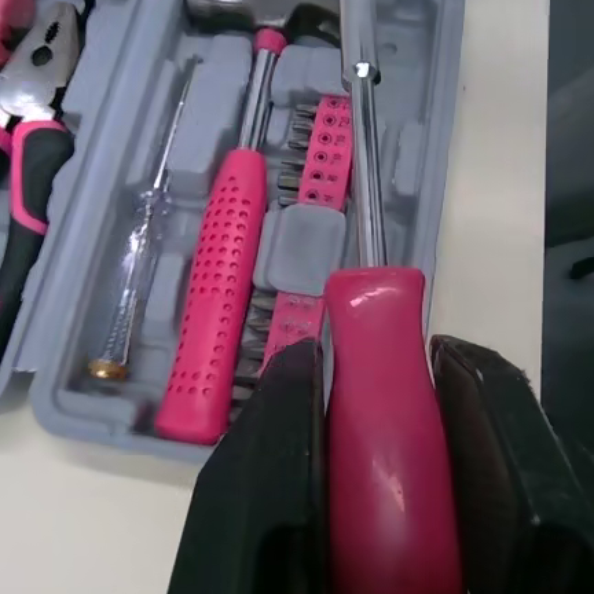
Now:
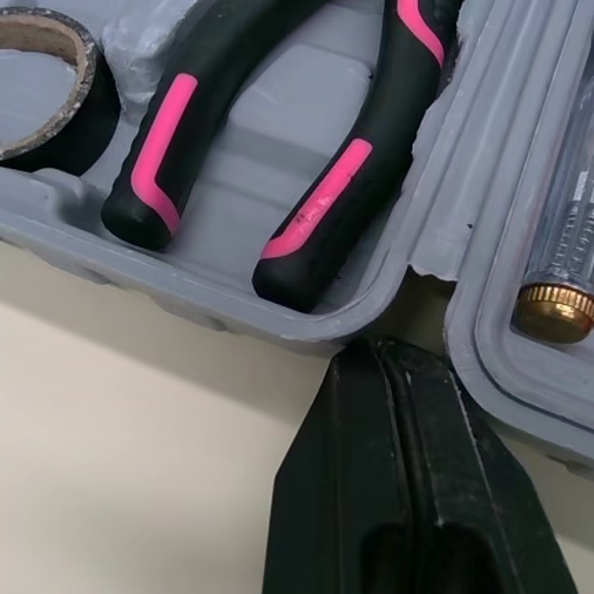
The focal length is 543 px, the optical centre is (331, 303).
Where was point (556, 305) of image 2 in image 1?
[96, 371]
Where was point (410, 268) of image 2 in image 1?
[13, 369]
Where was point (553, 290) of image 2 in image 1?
[93, 363]
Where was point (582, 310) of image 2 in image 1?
[104, 371]
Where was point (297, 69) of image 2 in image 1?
out of view
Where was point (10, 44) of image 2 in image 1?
out of view
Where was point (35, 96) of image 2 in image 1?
out of view
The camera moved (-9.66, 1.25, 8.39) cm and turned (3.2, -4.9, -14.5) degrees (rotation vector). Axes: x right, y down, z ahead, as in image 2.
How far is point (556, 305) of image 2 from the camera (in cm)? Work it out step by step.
Match in image 1: (96, 371)
Lens distortion: small
With the camera's turn undone = (96, 371) rotated by (-3.2, 4.9, 14.5) degrees = (135, 345)
Disparity in x = 135 − 556 = -421 px
Pixels from centre = 135 − 331 = -196 px
Depth = (focal length × move right − pixels from centre × move ahead) ÷ disparity = (543 × (-9.66) − (-196) × 8.39) ÷ (-421) = (-5245.38 − (-1644.44)) ÷ (-421) = -3600.94 ÷ (-421) = 8.6 cm
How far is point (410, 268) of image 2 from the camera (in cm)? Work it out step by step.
Match in image 1: (13, 369)
Lens distortion: small
With the camera's turn undone = (13, 369) rotated by (-3.2, 4.9, 14.5) degrees = (61, 323)
Disparity in x = 61 − 410 = -349 px
Pixels from centre = 61 − 331 = -270 px
Depth = (focal length × move right − pixels from centre × move ahead) ÷ disparity = (543 × (-9.66) − (-270) × 8.39) ÷ (-349) = (-5245.38 − (-2265.3)) ÷ (-349) = -2980.08 ÷ (-349) = 8.5 cm
